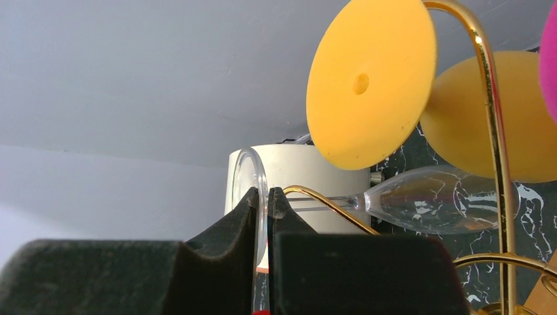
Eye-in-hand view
which one is more distant the spot at [475, 293] or the spot at [171, 163]
Answer: the spot at [171, 163]
The spot at [475, 293] and the spot at [492, 73]: distance (centimetres)?
Answer: 39.0 cm
depth of the spot at [492, 73]
Give it in centimetres.
Answer: 9.1 cm
